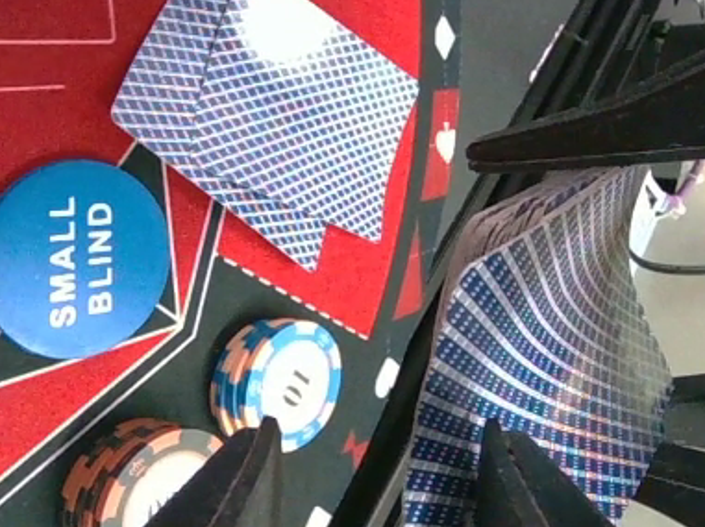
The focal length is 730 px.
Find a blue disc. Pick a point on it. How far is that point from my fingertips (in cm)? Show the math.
Where the fingertips would meet: pixel (381, 466), depth ≈ 9.6 cm
Blue disc: pixel (71, 248), depth ≈ 17.2 cm
Ahead = object depth - fingertip depth = 17.2 - 9.6 = 7.6 cm
Right of the fingertips ≈ -7.3 cm
Down from the fingertips ≈ -2.5 cm
Total distance = sqrt(ahead^2 + right^2 + down^2) = sqrt(7.6^2 + (-7.3)^2 + (-2.5)^2) = 10.8 cm
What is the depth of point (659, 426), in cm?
14.7
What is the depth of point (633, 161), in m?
0.13
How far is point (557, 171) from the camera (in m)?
0.14
